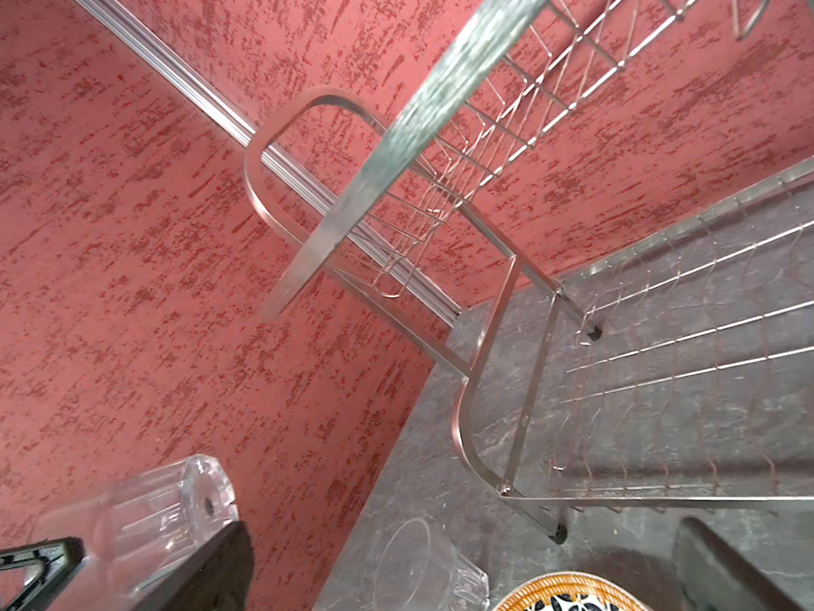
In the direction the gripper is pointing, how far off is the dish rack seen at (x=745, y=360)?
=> Approximately 24.4 cm
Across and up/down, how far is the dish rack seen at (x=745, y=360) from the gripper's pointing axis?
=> Right: 25.3 cm; down: 12.1 cm
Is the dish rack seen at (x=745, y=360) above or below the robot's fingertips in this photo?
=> Above
